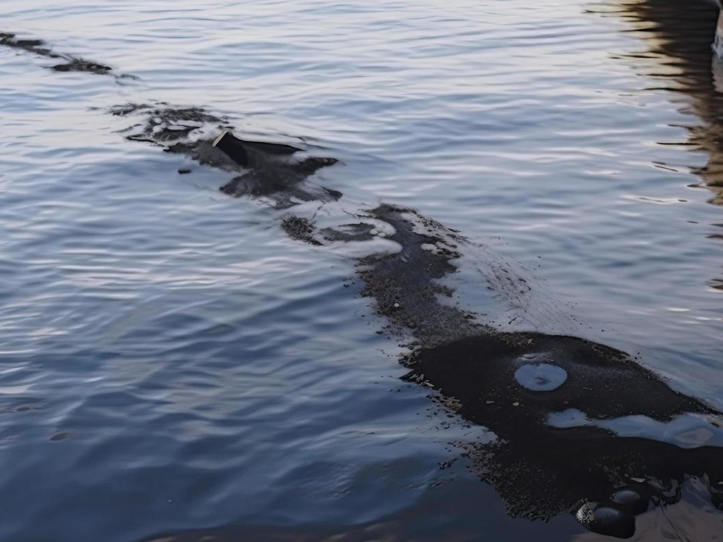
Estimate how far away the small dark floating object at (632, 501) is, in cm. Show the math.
Edge pixels: (613, 492), (648, 508)
True size: about 15.3 cm
Apparent size = sqrt((648 - 613)^2 + (508 - 492)^2) = 38 px
Focal length: about 990 px
Depth = focal length * true size / apparent size = 990 * 15.3 / 38 = 398.6 cm
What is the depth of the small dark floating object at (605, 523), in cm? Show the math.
Edge pixels: (575, 514), (635, 526)
True size: about 24.5 cm
Apparent size = sqrt((635 - 575)^2 + (526 - 514)^2) = 61 px
Depth = focal length * true size / apparent size = 990 * 24.5 / 61 = 397.6 cm
